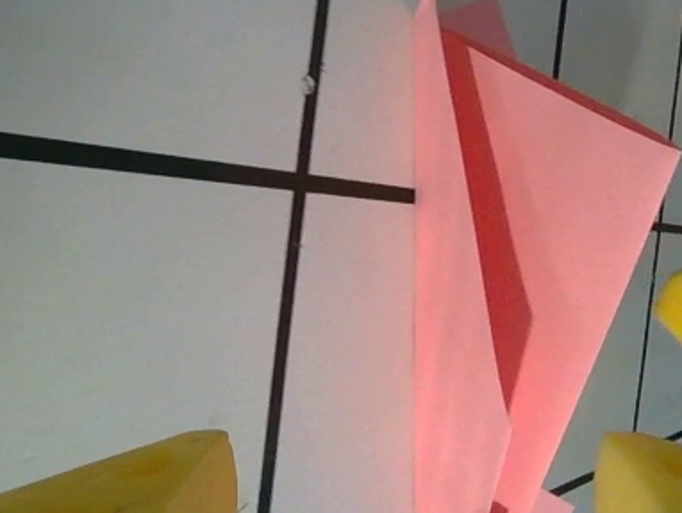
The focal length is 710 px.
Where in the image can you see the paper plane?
(522, 311)

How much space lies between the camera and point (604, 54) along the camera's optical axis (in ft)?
0.78

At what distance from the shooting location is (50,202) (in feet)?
0.39

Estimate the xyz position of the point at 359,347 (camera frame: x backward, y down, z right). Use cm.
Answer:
(-17.5, 2.2, 0.5)

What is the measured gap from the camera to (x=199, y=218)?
0.455 feet

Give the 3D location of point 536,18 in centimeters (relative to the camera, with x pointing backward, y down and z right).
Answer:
(-20.7, -7.2, 5.9)

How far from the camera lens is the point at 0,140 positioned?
0.11 m

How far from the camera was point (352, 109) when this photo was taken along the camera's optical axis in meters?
0.16

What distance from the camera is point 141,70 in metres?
0.13

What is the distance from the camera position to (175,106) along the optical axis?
132mm

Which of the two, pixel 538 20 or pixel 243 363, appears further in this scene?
pixel 538 20

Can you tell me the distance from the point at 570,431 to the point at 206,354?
6.51 inches

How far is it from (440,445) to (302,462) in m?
0.04

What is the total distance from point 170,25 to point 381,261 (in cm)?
7.6

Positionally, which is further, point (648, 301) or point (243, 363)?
point (648, 301)

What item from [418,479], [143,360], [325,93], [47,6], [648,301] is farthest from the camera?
[648,301]

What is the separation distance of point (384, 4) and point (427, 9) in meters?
0.01

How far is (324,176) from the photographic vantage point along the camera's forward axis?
0.521ft
